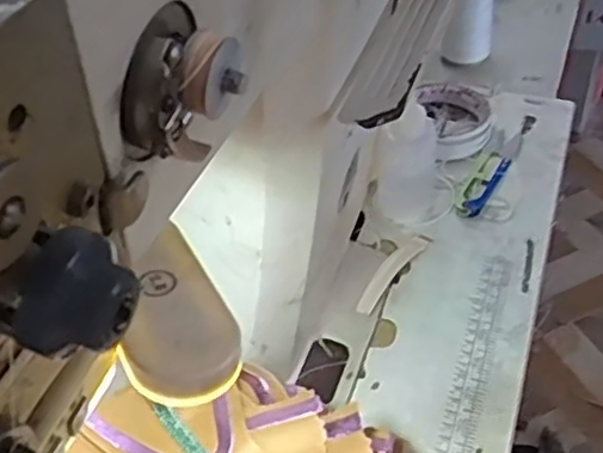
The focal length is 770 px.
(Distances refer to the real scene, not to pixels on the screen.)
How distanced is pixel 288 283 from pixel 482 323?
0.174 m

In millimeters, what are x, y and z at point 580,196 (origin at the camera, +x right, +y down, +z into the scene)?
(592, -64, 1638)

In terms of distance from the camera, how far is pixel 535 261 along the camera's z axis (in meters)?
0.594

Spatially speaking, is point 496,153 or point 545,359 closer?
point 496,153

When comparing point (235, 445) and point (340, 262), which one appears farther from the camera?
point (340, 262)

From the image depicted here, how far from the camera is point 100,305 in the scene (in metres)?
0.129

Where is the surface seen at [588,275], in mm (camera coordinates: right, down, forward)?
(576, 98, 1558)

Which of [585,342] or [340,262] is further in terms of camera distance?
[585,342]

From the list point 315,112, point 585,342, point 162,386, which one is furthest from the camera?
point 585,342

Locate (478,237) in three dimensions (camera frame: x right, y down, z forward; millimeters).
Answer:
(139, 8, 608)

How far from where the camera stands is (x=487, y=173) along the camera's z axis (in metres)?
0.660

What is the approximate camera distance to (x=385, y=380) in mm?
528

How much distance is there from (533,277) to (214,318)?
0.411 metres

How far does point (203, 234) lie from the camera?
0.423m

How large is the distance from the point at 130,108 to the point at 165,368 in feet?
0.244

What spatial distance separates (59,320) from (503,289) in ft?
1.595

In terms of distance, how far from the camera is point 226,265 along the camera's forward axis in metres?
0.437

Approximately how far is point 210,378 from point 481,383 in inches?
13.83

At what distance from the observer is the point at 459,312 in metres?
0.559

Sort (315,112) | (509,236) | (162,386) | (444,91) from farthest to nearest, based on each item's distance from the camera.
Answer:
1. (444,91)
2. (509,236)
3. (315,112)
4. (162,386)

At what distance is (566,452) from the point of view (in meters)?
1.263

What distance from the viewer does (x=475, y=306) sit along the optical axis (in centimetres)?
56.3

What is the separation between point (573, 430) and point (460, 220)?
80.6 centimetres
